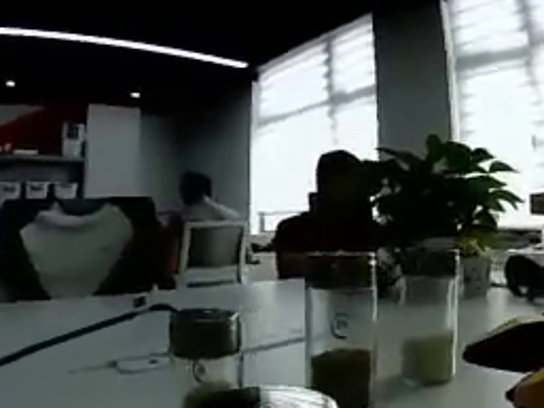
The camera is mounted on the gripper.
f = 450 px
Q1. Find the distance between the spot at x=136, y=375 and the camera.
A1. approximately 40.9 centimetres

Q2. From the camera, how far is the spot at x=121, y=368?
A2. approximately 42.3 centimetres

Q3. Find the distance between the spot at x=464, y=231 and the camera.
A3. approximately 91.9 centimetres

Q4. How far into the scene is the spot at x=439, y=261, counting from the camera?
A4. approximately 36.7 centimetres

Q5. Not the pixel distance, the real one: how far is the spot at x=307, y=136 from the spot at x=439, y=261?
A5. approximately 360.5 centimetres

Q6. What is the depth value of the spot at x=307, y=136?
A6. approximately 390.9 centimetres

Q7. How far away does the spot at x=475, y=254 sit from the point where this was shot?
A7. approximately 89.5 centimetres

